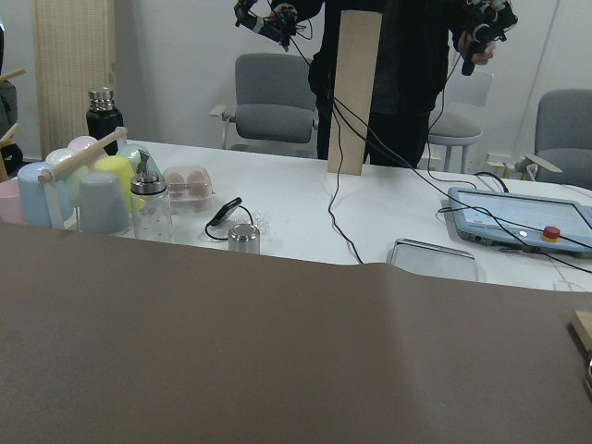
Checking: how far is the spot at pixel [306, 190] from my camera right now? A rough figure will do.
Around 1.06 m
By what amount is the person located at [399, 66] deeper than the spot at pixel [208, 334]? A rough figure will do.
Around 0.79 m
Seen from the camera, which is farther off, the spot at pixel [576, 274] or the spot at pixel [34, 259]?
The spot at pixel [576, 274]
the depth at the spot at pixel [271, 60]? A rough figure will do.
Around 2.12 m
please estimate depth for the white bench located at [305, 231]
A rough figure will do.
Around 0.88 m
The spot at pixel [166, 327] or the spot at pixel [484, 215]: which one is nearer the camera?
The spot at pixel [166, 327]
Distance between the spot at pixel [208, 334] and the person located at [399, 66] please
A rough figure will do.
Around 1.06 m
Measure the straight-line distance from the white bench located at [305, 231] to the spot at pixel [166, 327]. A rough figure will do.
Around 0.46 m
